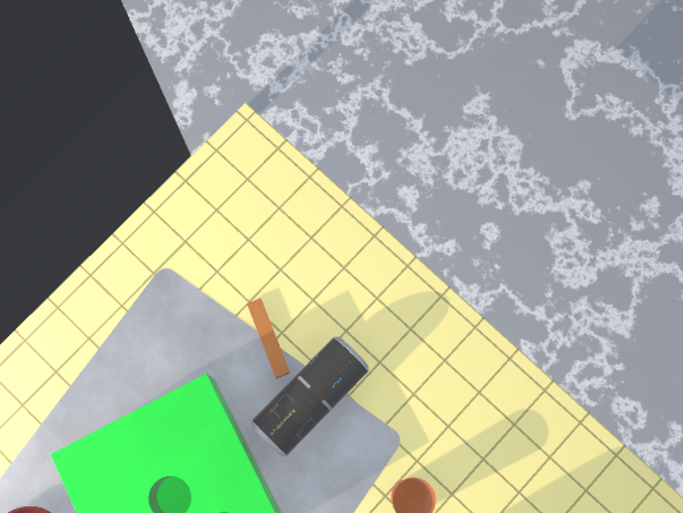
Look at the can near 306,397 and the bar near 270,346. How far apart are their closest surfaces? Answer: 12 millimeters
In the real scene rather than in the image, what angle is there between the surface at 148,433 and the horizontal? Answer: 0°
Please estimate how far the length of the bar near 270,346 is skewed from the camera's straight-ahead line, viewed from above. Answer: 26°
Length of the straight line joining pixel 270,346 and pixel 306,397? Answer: 84 millimeters
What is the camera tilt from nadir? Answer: 12°
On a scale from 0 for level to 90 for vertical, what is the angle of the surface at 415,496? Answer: 0°
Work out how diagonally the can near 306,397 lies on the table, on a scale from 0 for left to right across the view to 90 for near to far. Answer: 46°
